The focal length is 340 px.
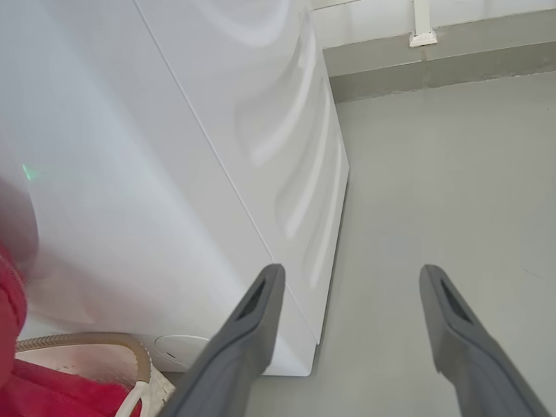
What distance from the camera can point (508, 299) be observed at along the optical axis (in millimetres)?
387

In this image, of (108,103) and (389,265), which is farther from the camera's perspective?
(389,265)

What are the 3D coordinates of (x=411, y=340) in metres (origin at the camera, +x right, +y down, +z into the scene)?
(0.164, 0.165, 0.401)

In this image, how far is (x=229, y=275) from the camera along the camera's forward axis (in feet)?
0.92

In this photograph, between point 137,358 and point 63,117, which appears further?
point 137,358

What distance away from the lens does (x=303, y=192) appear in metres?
0.42

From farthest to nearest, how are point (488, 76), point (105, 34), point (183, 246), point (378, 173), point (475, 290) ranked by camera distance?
point (488, 76) → point (378, 173) → point (475, 290) → point (183, 246) → point (105, 34)

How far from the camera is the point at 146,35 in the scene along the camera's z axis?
0.681ft

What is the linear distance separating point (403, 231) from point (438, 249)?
0.07 meters

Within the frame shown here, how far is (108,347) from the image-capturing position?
0.41 metres

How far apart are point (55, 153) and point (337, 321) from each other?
36.8cm

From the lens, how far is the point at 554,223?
43.4cm

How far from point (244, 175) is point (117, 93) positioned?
0.402 ft

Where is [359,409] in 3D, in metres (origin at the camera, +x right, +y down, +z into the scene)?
(0.091, 0.227, 0.370)

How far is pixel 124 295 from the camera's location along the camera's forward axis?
35.0cm

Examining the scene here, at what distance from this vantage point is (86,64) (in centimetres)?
17.8

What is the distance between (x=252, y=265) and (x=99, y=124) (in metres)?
0.15

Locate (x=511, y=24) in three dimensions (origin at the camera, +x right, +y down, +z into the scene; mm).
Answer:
(598, -479, 796)

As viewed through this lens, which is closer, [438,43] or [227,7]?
[227,7]

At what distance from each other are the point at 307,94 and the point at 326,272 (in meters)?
0.25

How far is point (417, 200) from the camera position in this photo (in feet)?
1.86

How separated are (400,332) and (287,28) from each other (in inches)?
15.55

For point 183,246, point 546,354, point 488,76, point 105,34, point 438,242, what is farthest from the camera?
point 488,76
